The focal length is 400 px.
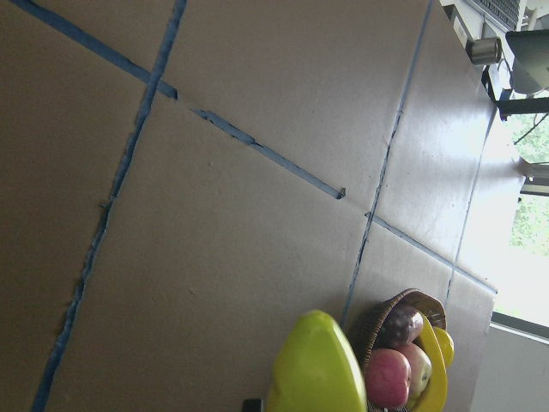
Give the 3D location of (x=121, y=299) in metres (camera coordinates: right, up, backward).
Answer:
(-0.132, -0.079, -0.344)

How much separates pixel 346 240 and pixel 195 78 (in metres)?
0.324

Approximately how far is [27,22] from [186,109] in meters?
0.134

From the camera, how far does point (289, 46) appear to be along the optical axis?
448 mm

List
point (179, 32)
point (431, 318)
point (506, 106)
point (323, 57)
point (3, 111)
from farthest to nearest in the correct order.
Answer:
point (506, 106) > point (431, 318) > point (323, 57) > point (179, 32) > point (3, 111)

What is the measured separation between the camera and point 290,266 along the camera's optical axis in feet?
1.634

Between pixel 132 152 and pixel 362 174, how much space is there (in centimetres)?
35.4

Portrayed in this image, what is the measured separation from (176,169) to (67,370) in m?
0.188

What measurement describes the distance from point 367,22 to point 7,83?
1.480 feet

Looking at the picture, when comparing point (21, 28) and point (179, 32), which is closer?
point (21, 28)

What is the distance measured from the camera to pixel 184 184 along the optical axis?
373 millimetres

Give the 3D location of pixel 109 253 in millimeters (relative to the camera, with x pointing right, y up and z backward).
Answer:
(-137, -38, -331)

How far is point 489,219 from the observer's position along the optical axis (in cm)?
105.3

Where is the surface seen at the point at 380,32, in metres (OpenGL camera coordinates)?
(0.152, 0.253, -0.574)

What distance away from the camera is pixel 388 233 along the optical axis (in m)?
0.667

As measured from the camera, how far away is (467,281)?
98.6cm

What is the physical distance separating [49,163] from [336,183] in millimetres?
356

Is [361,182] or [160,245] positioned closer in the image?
[160,245]

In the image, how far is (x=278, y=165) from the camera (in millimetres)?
460

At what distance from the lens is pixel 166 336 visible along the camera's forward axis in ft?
1.254

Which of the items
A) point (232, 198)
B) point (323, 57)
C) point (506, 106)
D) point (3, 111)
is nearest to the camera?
point (3, 111)

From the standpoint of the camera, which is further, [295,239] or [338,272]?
[338,272]

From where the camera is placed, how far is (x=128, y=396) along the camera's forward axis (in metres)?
0.360
